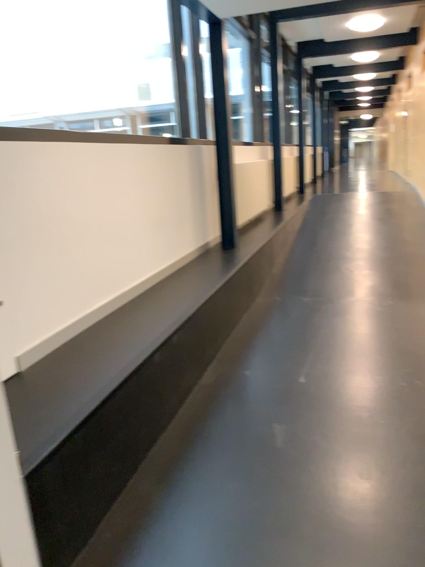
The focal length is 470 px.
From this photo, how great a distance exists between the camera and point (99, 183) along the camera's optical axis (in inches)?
117

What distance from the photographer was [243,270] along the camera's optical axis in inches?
181

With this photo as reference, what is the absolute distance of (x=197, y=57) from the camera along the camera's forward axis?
14.8ft

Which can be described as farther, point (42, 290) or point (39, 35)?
point (39, 35)

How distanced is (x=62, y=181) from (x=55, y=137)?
23 cm

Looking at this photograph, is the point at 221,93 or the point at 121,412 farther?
the point at 221,93

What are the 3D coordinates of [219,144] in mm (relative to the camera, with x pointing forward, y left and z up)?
(4695, -76, 1329)

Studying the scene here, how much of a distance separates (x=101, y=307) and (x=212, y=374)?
0.85 metres

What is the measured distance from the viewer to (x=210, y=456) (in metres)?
2.27

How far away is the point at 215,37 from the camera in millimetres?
4484

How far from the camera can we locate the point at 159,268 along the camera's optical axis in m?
3.91

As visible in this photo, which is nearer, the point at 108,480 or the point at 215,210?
the point at 108,480

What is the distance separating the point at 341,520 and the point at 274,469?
1.27 feet

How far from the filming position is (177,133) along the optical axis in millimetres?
4508

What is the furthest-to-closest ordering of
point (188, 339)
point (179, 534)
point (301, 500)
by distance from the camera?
point (188, 339) → point (301, 500) → point (179, 534)

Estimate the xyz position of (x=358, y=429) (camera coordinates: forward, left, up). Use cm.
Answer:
(240, -75, -78)

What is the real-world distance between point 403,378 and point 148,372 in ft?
5.20

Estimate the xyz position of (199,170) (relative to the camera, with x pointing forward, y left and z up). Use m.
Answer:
(4.74, 0.12, 1.07)

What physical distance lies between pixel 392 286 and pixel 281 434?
2713 mm

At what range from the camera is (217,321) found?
3.61m

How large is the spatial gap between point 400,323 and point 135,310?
2.14 metres

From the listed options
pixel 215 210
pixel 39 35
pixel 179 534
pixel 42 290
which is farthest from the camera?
pixel 215 210

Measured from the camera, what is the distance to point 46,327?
8.11 ft
